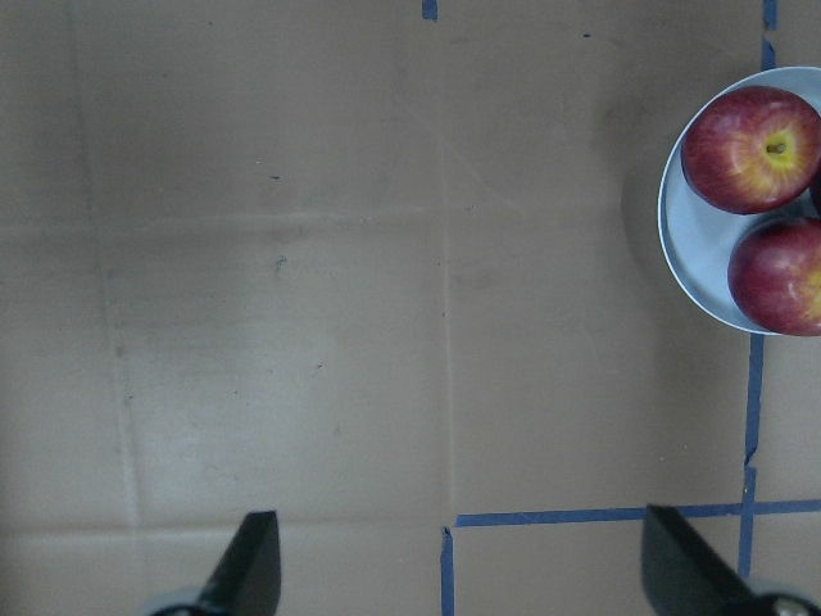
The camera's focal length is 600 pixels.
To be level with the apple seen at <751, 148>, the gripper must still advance 21.0 cm.
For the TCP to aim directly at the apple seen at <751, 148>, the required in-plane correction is 18.8 cm right and 13.0 cm up.
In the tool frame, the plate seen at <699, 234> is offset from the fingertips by 19.2 cm right, 8.0 cm up and 27.7 cm forward.
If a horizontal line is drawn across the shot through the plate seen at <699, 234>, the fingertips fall below it.
